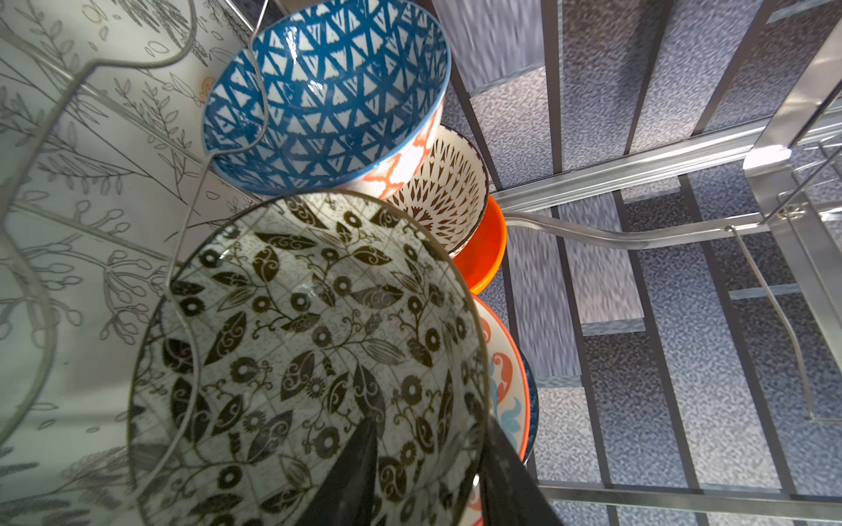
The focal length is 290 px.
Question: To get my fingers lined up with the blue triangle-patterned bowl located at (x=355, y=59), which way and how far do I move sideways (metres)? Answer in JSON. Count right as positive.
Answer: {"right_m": -0.042}

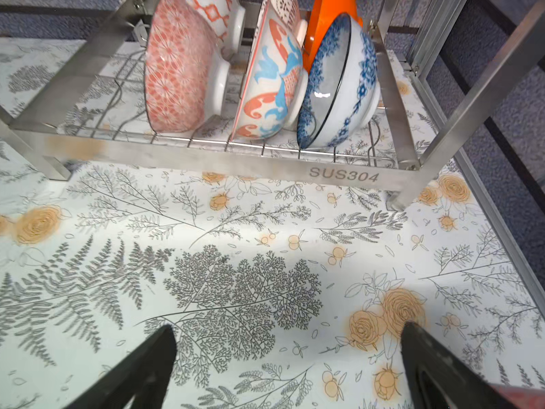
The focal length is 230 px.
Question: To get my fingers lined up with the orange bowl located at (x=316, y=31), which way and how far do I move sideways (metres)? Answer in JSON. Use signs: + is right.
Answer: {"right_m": 0.031}

